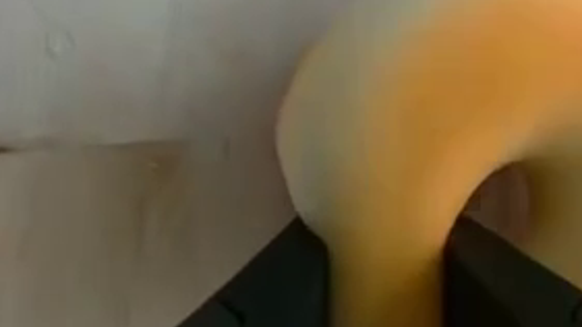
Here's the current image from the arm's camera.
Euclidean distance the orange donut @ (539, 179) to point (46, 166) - 8 cm
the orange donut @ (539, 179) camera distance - 10 cm
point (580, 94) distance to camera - 9 cm
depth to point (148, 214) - 12 cm
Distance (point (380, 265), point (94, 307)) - 5 cm
